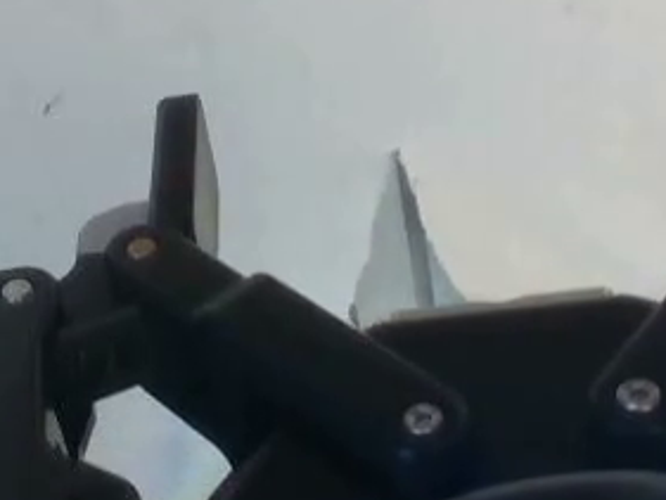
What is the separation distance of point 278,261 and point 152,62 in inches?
5.18

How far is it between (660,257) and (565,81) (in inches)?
4.86

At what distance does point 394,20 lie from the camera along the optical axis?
608mm

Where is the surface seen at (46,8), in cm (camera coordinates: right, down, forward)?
(-11.9, -10.0, 59.7)

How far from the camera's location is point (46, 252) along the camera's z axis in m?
0.69

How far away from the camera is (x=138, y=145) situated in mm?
650

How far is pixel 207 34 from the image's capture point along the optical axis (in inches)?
23.98

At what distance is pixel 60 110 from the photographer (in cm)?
63.5

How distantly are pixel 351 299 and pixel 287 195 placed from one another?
0.252ft

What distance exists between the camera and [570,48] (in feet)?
2.04

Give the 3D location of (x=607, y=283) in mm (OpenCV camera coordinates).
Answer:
(136, 17, 722)

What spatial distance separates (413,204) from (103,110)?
15.3 cm

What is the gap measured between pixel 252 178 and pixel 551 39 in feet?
0.49

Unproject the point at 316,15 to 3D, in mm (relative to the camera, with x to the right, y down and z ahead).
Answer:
(-7, -98, 605)

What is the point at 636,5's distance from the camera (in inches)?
23.98

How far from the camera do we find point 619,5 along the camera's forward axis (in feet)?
2.00

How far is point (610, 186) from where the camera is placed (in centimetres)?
67.9
